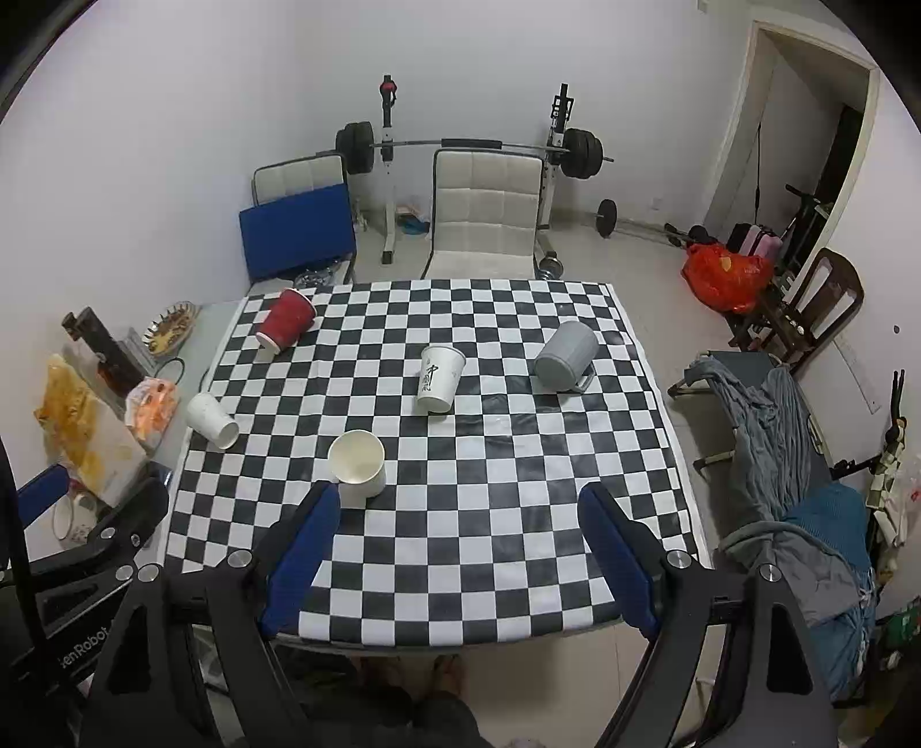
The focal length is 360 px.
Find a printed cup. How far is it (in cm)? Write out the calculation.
Location: (439, 377)
Edges: (436, 413), (444, 345)
Apparent size = √((444 - 436)² + (413 - 345)²) = 68 px
Real size ≈ 10.9 cm
Depth = focal length · real size / apparent size = 360 · 10.9 / 68 = 57.7 cm
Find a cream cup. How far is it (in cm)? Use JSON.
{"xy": [357, 469], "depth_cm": 43.7}
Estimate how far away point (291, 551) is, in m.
0.082
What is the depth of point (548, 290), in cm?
77.0
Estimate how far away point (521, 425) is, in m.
0.568
